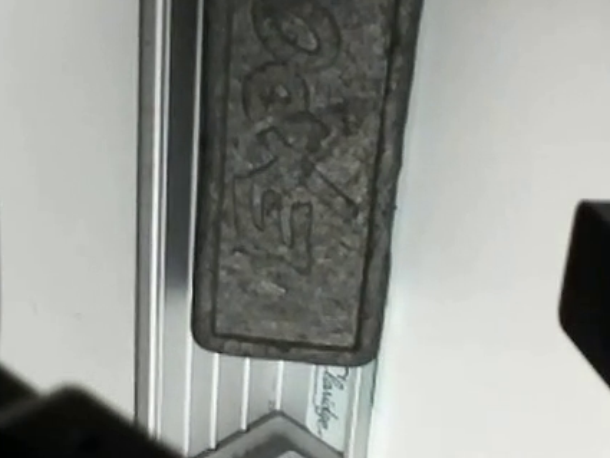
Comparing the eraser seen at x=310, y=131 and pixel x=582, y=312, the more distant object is the eraser seen at x=310, y=131.
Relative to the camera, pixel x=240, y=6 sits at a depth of twenty-four centimetres.
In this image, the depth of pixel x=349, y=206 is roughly twenty-six centimetres.
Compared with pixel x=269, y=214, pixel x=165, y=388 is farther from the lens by five centimetres.
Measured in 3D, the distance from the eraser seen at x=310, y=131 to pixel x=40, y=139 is twenty-one centimetres.
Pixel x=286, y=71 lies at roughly twenty-five centimetres from the camera.
